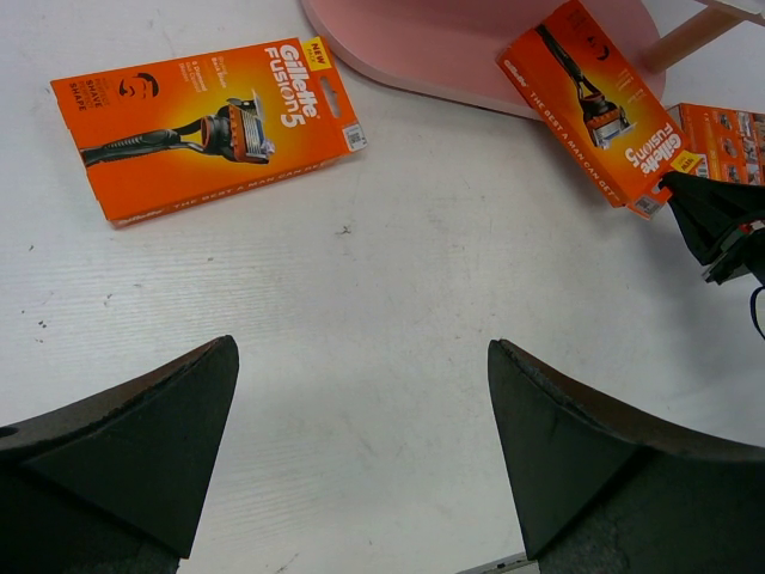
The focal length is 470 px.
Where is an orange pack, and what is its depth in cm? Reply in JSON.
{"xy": [184, 132], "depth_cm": 32.9}
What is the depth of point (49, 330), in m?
0.308
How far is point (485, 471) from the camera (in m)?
0.402
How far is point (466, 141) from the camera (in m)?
0.437
